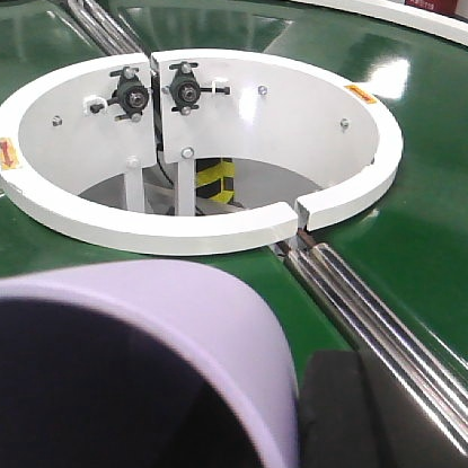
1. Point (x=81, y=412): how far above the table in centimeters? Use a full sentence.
Relative to the table, the height of point (x=81, y=412) is 32.7 centimetres.
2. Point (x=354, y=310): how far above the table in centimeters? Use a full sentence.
Point (x=354, y=310) is 0.0 centimetres above the table.
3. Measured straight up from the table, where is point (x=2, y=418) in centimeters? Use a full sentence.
Point (x=2, y=418) is 34.9 centimetres above the table.
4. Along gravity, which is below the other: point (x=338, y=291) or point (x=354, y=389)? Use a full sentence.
Of point (x=338, y=291) and point (x=354, y=389), point (x=338, y=291) is lower.
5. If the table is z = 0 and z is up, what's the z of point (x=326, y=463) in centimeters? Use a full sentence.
Measured up from the table, point (x=326, y=463) is at 39.3 centimetres.
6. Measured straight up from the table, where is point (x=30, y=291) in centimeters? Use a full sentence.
Measured up from the table, point (x=30, y=291) is at 40.3 centimetres.
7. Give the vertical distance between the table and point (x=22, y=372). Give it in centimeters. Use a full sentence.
Measured up from the table, point (x=22, y=372) is at 35.3 centimetres.
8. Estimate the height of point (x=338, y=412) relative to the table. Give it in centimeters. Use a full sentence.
Point (x=338, y=412) is 38.9 centimetres above the table.
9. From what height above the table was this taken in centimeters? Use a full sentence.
The camera is 46.7 centimetres above the table.
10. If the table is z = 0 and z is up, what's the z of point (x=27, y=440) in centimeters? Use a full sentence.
Relative to the table, the height of point (x=27, y=440) is 33.9 centimetres.
